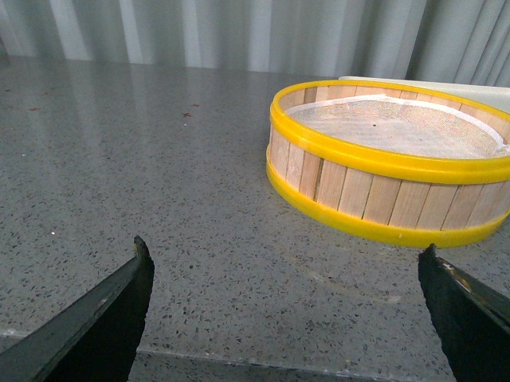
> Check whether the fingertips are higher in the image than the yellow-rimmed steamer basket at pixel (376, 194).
No
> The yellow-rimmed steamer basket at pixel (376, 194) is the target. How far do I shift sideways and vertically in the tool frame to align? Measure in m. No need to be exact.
Right: 0.07 m, then down: 0.04 m
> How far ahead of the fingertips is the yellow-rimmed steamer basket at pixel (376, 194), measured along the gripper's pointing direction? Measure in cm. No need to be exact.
About 11 cm
